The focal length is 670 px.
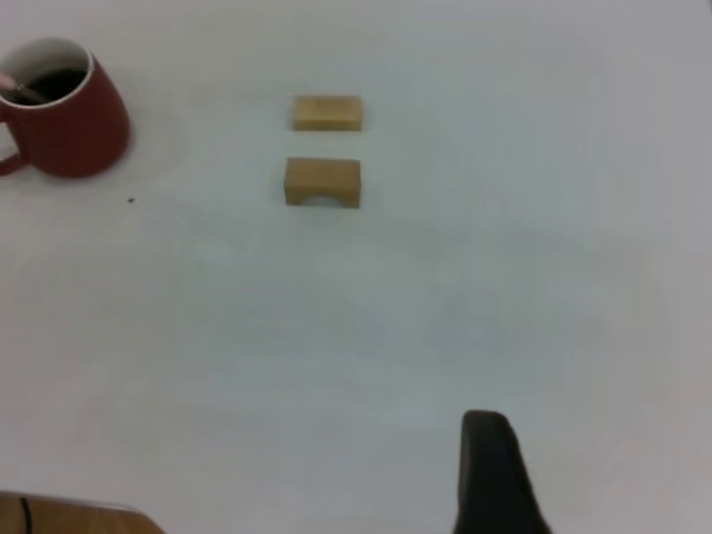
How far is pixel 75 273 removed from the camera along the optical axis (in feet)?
1.840

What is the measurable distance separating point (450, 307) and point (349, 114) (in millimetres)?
214

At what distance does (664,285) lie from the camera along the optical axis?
22.17 inches

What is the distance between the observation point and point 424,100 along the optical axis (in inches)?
25.92

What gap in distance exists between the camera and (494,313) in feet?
1.799

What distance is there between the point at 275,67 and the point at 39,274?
0.976 feet

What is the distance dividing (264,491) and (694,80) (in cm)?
56.5

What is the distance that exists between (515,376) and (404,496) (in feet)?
0.414

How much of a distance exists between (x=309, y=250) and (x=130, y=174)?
180mm

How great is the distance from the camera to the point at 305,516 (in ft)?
1.546

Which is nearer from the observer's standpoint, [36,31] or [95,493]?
[95,493]

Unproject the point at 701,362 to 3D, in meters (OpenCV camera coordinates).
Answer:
(0.272, 0.069, 0.530)

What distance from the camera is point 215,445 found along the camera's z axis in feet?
1.621

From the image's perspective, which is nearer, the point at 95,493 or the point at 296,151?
the point at 95,493

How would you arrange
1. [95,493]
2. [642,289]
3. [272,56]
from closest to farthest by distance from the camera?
1. [95,493]
2. [642,289]
3. [272,56]

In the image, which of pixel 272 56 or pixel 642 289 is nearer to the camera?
pixel 642 289

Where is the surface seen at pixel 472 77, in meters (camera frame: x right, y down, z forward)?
(0.121, -0.194, 0.674)

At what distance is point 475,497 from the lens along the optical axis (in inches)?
3.69

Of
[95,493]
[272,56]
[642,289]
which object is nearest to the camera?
[95,493]

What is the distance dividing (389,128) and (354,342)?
222 mm

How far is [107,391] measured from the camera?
0.513 meters

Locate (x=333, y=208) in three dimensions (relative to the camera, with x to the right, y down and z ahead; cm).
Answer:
(-1.5, -5.7, 59.6)

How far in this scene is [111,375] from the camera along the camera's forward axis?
1.703ft
